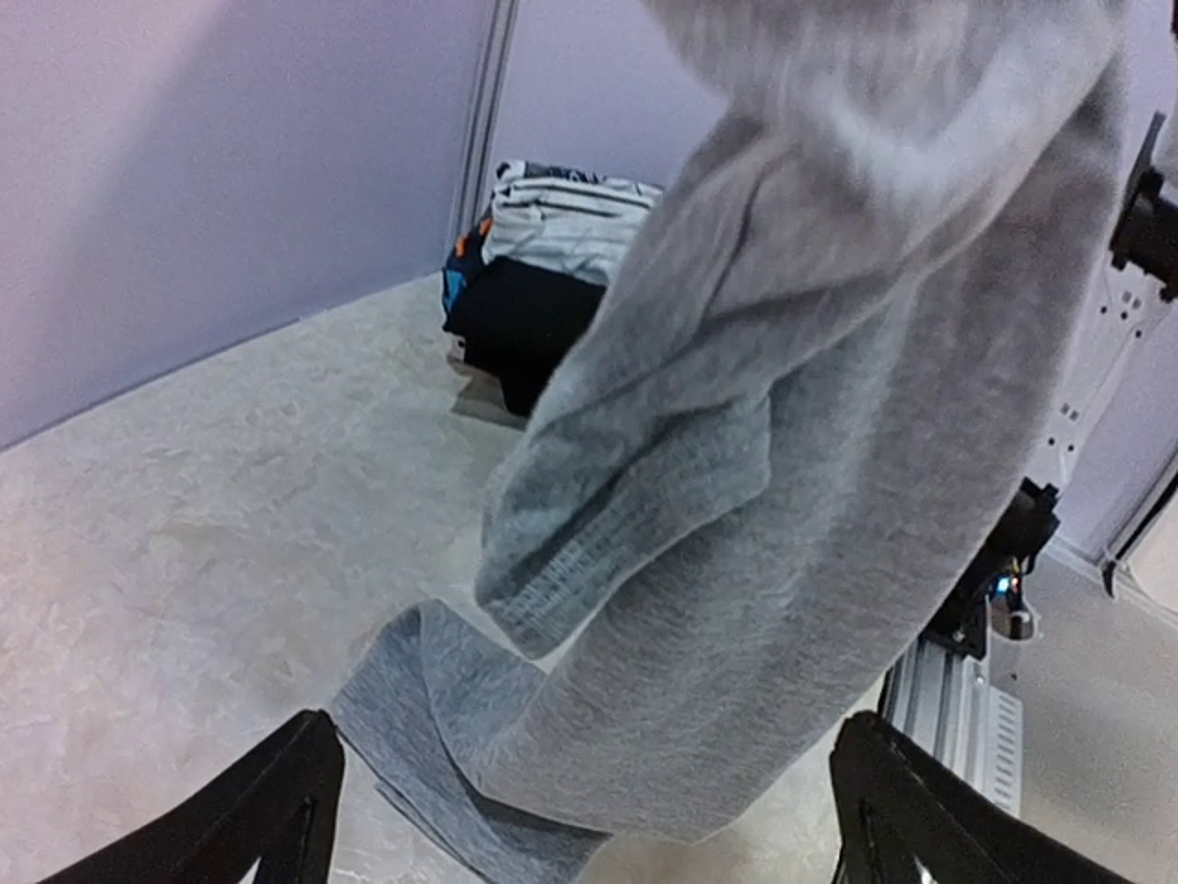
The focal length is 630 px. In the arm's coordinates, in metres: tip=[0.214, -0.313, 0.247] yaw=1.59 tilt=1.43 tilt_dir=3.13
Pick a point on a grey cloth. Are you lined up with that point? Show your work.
Grey cloth: pixel (823, 488)
Spot straight below the gripper: below the picture
Offset right in the picture: about 0.047 m
Offset up in the picture: about 0.052 m
Picture right, in the arm's axes = (cos(yaw), sin(yaw)) = (cos(1.59), sin(1.59)) = (-0.019, 1.000)
Picture up, in the arm's axes = (-sin(yaw), cos(yaw)) = (-1.000, -0.019)
Move = offset right * picture right + offset up * picture up = 0.047 * (-0.019, 1.000) + 0.052 * (-1.000, -0.019) = (-0.053, 0.046) m
Target = tip + move = (0.214, -0.313) + (-0.053, 0.046) = (0.161, -0.267) m
Distance to move = sqrt((-0.053)^2 + 0.046^2) = 0.070 m
Lined up (within 0.02 m)? 0.070 >= 0.02, so no
